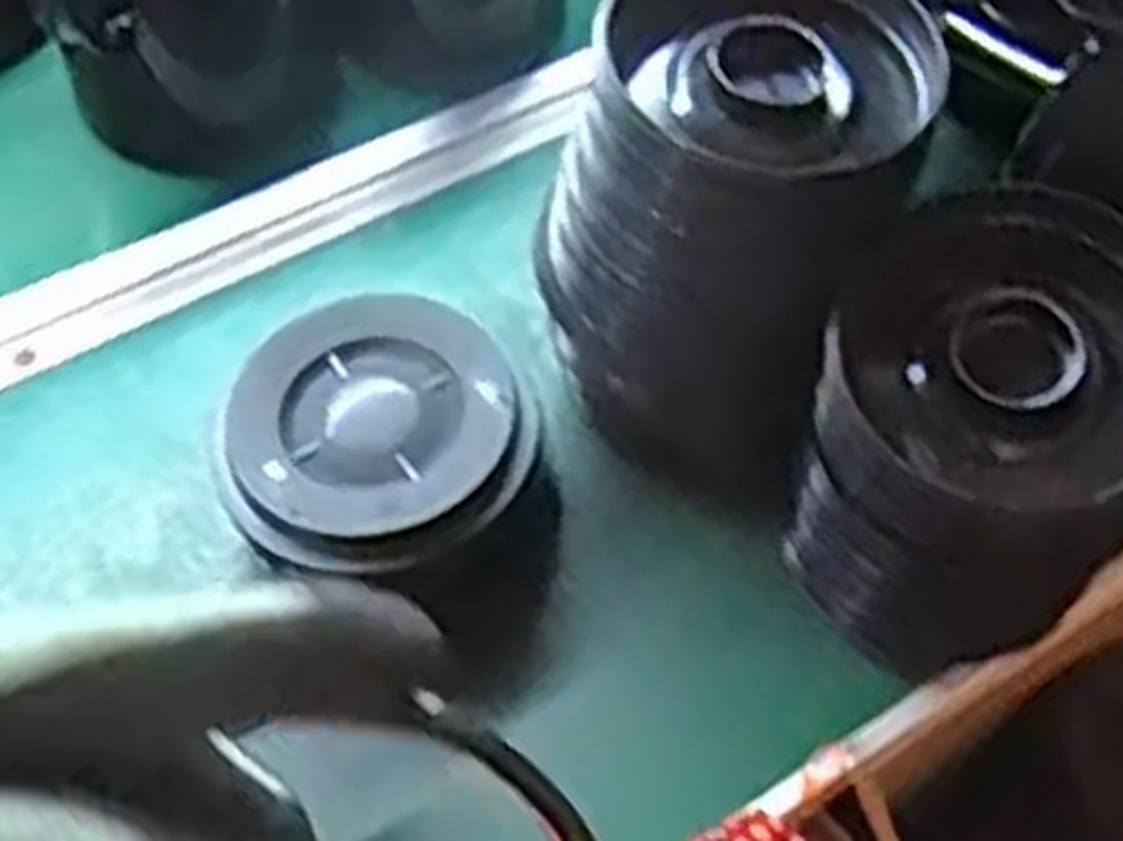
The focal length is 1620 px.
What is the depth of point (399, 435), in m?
0.602
